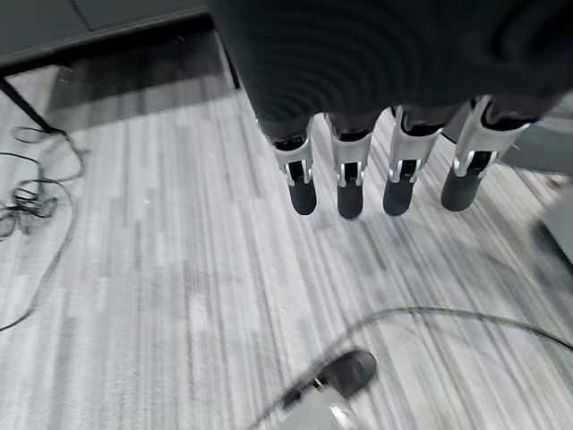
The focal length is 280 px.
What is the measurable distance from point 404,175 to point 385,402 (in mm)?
534

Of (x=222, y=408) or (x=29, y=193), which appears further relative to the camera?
(x=29, y=193)

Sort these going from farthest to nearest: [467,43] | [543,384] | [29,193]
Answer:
[29,193], [543,384], [467,43]

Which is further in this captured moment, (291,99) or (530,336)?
(530,336)

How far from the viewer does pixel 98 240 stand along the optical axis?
0.741 meters

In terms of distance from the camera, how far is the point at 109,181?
2.710 ft

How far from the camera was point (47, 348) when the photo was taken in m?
0.614

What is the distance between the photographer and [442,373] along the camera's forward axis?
545 millimetres

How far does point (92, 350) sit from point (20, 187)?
626 millimetres

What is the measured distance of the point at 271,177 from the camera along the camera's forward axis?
2.611ft

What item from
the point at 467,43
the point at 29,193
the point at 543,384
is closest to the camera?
the point at 467,43

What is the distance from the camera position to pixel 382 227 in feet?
2.276

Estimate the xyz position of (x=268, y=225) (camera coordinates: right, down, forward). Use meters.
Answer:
(-0.066, -0.016, 0.722)

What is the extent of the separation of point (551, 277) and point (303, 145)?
2.503 ft

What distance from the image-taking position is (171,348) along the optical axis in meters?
0.595

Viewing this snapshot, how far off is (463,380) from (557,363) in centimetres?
18.5

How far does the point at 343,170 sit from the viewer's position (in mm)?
136

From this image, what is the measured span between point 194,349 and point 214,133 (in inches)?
24.86

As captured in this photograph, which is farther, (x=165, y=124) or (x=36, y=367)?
(x=165, y=124)

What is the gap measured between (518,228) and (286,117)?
2.634 ft

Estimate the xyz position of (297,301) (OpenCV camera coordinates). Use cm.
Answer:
(0.9, 15.6, 62.3)

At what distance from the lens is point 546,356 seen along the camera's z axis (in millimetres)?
542

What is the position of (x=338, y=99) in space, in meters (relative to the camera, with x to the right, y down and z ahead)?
(0.010, -0.028, 0.061)
